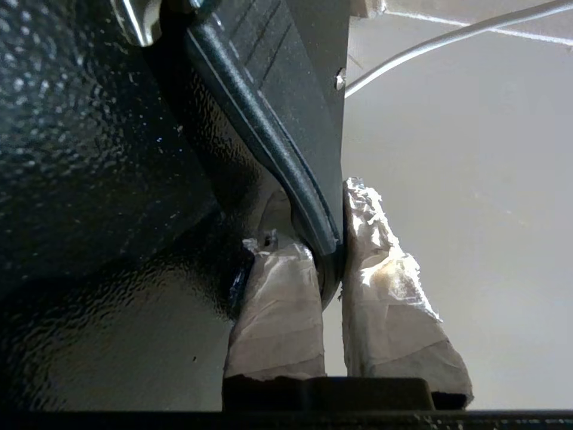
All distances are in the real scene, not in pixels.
Euclidean the spot at pixel (485, 345)–the spot at pixel (356, 139): 26.4cm
lens-to-spot at pixel (517, 386) distance: 39.0cm
depth to the spot at pixel (356, 139): 45.3cm
Euclidean the spot at pixel (512, 90)–the spot at pixel (517, 386): 30.8cm
depth of the spot at pixel (512, 90): 40.3cm
Euclidean the spot at pixel (445, 39)–the spot at pixel (441, 67): 3.2cm
